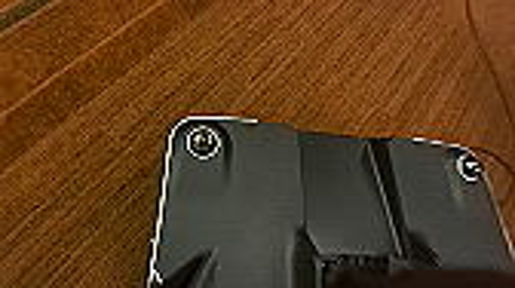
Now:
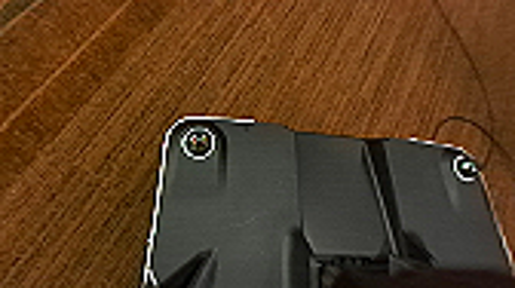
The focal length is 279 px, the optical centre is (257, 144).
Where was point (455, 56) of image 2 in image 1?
[487, 90]
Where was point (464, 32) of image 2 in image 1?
[500, 67]
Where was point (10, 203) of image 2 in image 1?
[38, 155]
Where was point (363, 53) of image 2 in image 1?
[393, 71]
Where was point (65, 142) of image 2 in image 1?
[98, 107]
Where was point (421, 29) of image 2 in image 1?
[456, 57]
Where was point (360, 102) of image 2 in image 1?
[383, 118]
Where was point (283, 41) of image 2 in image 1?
[317, 47]
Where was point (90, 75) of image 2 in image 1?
[130, 50]
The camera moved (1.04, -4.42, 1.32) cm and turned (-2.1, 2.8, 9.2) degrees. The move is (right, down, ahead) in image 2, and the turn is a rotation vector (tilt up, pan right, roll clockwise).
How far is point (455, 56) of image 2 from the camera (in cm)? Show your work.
Match in image 1: (487, 90)
Lens distortion: small
Corrected for the turn = (487, 90) rotated by (2.1, -2.8, -9.2) degrees = (455, 47)
Parallax in y = 47 - 56 = -9 px, too small to triangulate
Estimated depth ≈ 112.5 cm
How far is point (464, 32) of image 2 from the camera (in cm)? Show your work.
Match in image 1: (500, 67)
Lens distortion: small
Corrected for the turn = (500, 67) rotated by (2.1, -2.8, -9.2) degrees = (464, 23)
Parallax in y = 23 - 32 = -9 px, too small to triangulate
Estimated depth ≈ 118.8 cm
